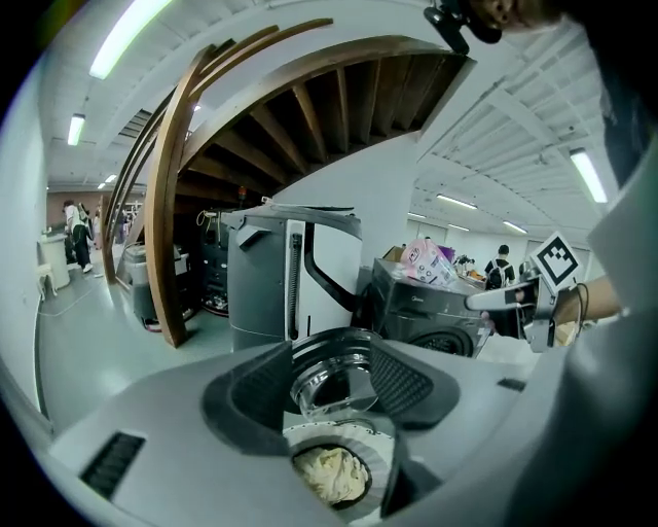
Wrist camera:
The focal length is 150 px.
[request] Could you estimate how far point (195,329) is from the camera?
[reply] about 1059 millimeters
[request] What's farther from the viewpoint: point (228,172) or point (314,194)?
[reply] point (314,194)
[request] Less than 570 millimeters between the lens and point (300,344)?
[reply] yes
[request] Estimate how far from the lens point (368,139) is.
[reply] about 1417 millimeters
